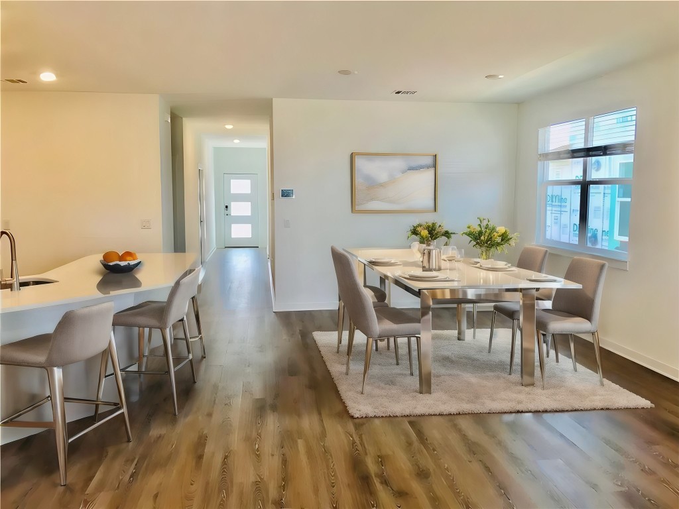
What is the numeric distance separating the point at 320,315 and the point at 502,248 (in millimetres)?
2450

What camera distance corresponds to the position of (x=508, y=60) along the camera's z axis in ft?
13.8

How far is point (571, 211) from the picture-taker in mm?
5246

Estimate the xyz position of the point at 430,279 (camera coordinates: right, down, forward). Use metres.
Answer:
(0.58, 0.16, 3.43)

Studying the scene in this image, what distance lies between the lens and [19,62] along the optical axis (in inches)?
168

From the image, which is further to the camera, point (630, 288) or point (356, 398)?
point (630, 288)

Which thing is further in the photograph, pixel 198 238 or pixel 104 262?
pixel 198 238

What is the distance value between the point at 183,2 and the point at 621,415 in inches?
138

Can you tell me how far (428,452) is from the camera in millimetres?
2701

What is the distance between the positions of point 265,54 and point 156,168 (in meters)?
2.23

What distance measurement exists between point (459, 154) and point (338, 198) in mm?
1527

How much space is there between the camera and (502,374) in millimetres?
3857

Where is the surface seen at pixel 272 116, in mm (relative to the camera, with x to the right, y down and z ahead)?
(-740, -1535, 5926)

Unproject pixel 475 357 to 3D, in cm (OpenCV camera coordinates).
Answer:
(108, 82, 424)

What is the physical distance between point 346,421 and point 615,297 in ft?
9.25

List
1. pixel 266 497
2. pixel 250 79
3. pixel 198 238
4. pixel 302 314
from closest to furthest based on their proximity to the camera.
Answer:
pixel 266 497
pixel 250 79
pixel 302 314
pixel 198 238

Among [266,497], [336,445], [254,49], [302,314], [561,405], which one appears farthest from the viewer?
[302,314]

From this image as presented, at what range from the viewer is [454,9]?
310 cm

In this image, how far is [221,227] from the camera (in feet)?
45.6

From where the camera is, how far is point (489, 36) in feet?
11.8

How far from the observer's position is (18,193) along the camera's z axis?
551cm

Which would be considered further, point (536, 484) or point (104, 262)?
point (104, 262)

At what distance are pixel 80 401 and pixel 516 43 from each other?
3559 mm
